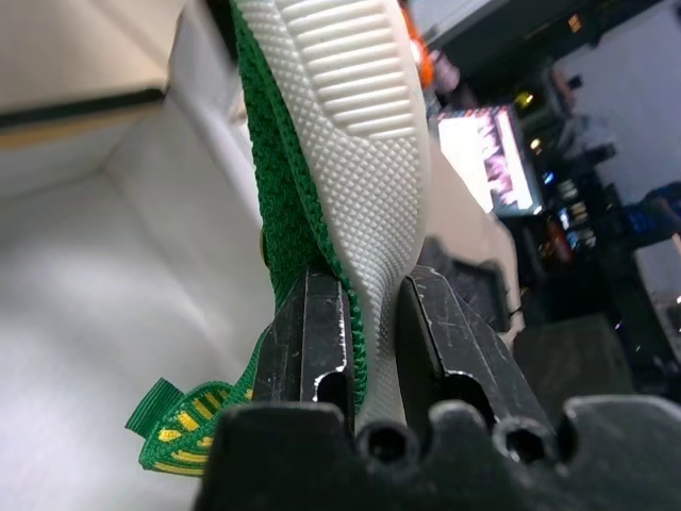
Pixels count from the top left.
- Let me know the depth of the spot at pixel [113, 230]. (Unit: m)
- I'd say 0.196 m.
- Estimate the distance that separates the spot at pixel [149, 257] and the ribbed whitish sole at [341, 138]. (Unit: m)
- 0.165 m
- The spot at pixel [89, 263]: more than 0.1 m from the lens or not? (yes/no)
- Yes.
